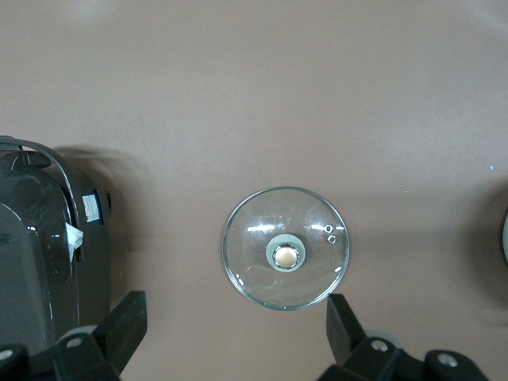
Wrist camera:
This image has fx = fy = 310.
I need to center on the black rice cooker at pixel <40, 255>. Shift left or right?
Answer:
left
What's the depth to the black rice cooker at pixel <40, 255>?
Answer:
43.2 cm
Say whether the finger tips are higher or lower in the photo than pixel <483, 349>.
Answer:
higher
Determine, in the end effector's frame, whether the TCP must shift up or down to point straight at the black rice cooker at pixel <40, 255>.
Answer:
down
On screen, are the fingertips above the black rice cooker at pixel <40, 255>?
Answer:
no
